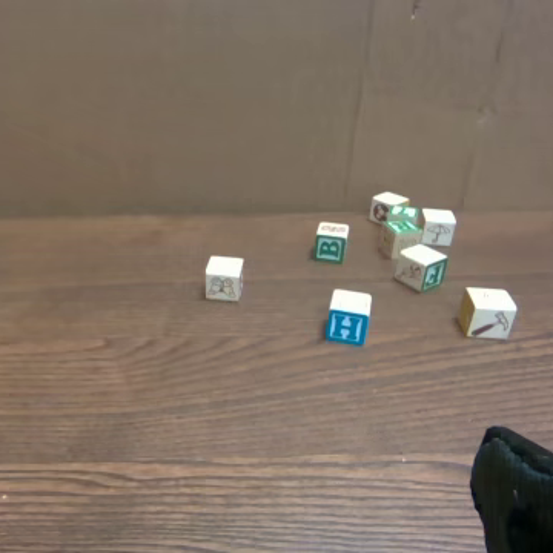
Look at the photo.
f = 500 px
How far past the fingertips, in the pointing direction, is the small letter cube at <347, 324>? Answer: About 0.261 m
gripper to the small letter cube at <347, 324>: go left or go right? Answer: Right
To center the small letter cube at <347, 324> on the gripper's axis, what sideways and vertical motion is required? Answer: Right by 0.108 m, down by 0.131 m
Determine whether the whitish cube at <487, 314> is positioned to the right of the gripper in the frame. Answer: Yes
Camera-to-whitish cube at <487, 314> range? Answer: About 0.386 m
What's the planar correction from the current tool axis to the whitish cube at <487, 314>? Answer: Right by 0.218 m, down by 0.123 m
